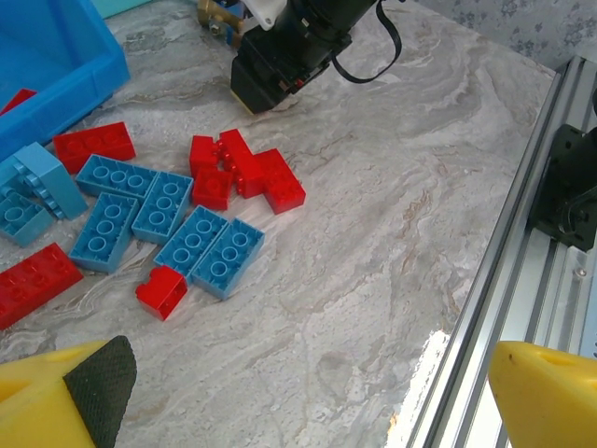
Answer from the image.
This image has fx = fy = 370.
If this image were displayed mirrored, would the red lego at column 44, row 274 show up on the right or left half?

right

In the camera's view, which way, left or right, should the red lego at column 44, row 274 be pushed to move it away from the gripper?

left

Splitting the photo down the middle, which half would be wrong to throw away if the light blue brick at column 103, row 243 is needed, right or left?

left

If the arm jogs its gripper a bit to the left in the camera image, does that move it away from or toward the light blue brick at column 103, row 243?

toward

